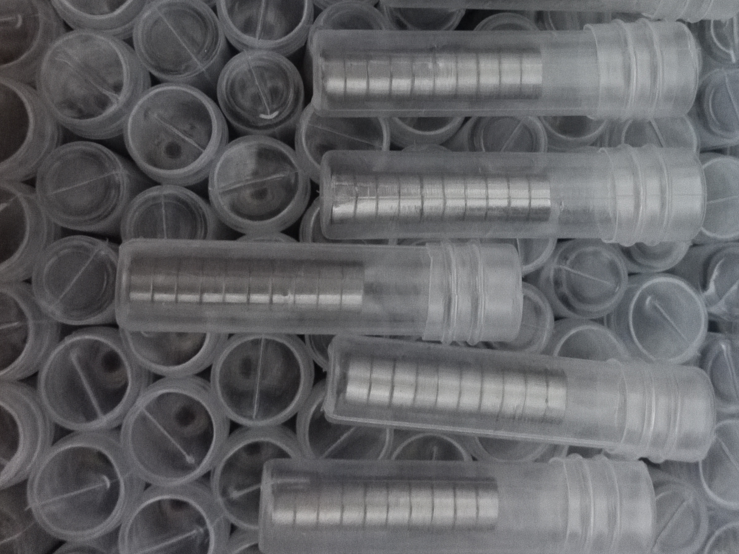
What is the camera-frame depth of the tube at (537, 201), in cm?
23.6
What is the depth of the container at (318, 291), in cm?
22.8
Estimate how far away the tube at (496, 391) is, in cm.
23.5
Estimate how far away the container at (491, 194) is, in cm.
23.6
